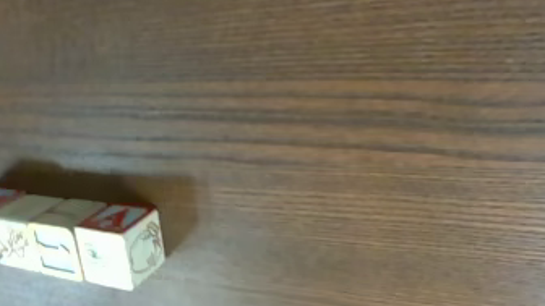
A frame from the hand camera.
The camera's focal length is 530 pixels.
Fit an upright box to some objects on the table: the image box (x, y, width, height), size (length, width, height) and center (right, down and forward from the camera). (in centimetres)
white toy block: [75, 204, 90, 87]; [3.2, 2.9, 3.0]; [-7.2, 4.3, 25.9] cm

